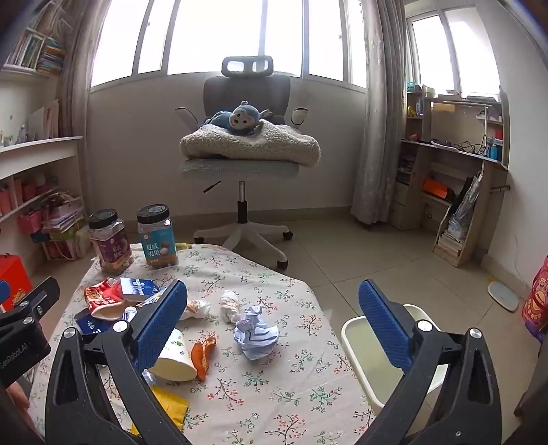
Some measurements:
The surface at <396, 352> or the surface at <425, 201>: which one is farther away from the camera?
the surface at <425, 201>
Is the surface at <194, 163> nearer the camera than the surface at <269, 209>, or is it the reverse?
the surface at <194, 163>
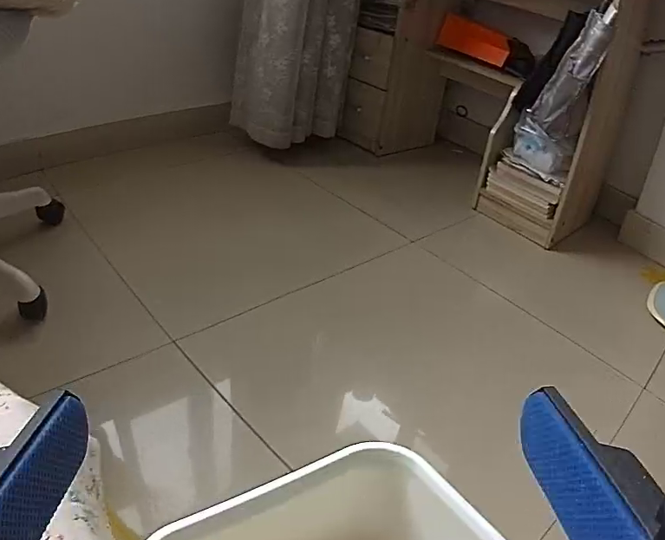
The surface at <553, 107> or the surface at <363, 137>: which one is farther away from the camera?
the surface at <363, 137>
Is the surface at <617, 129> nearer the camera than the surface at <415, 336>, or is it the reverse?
the surface at <415, 336>
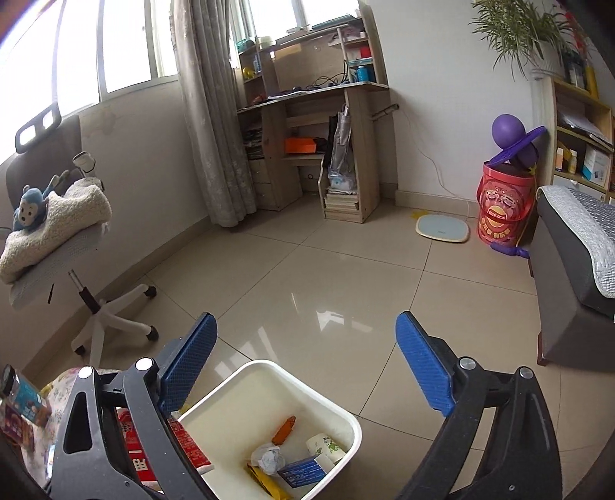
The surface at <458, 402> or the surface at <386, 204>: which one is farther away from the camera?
the surface at <386, 204>
